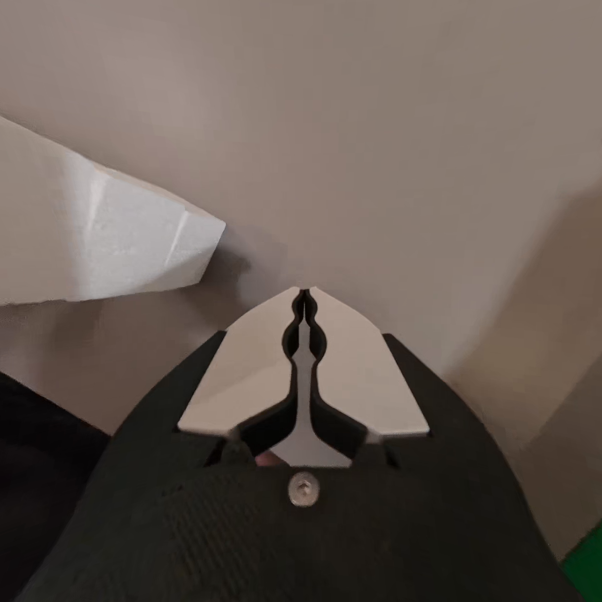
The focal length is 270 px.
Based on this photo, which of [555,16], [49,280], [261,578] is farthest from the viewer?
[555,16]

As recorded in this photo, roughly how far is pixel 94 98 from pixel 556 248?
31.8cm

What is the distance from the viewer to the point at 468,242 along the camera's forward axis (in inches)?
6.56

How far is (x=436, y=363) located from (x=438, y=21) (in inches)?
8.02

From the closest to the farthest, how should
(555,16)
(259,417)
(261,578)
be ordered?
(261,578) < (259,417) < (555,16)

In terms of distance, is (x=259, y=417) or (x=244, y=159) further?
(x=244, y=159)

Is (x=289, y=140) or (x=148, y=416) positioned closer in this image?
(x=148, y=416)

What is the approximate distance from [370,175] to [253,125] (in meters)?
0.083

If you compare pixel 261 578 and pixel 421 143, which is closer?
pixel 261 578

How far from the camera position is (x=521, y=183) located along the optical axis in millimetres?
158

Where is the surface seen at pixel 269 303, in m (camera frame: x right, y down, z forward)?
(-0.013, 0.001, 0.113)

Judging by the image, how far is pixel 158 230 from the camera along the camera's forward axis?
123mm

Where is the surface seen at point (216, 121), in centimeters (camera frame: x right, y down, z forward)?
(-5.6, -11.8, 18.0)

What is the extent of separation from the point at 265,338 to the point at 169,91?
7.51 inches

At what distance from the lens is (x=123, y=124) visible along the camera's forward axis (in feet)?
0.619

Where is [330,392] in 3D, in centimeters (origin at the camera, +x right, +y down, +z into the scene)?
(0.8, 2.6, 7.4)

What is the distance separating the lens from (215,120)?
0.179m

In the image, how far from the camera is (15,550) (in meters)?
0.198

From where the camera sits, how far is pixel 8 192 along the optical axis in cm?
7.0

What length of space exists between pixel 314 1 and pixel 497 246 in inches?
7.25

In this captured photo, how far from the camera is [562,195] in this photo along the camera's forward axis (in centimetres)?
15.6

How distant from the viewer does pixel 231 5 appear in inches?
6.64

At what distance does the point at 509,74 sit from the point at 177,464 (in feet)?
0.783
